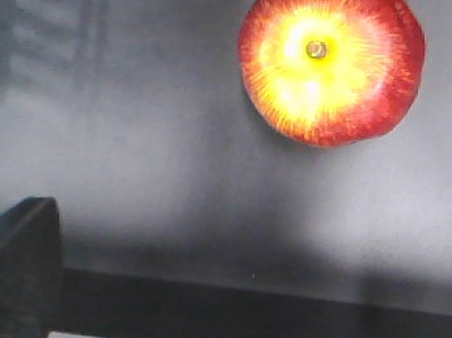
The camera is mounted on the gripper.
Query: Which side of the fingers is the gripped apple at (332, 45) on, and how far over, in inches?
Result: Right by 0.7 in
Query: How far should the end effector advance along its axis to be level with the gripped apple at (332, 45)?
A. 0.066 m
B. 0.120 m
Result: B
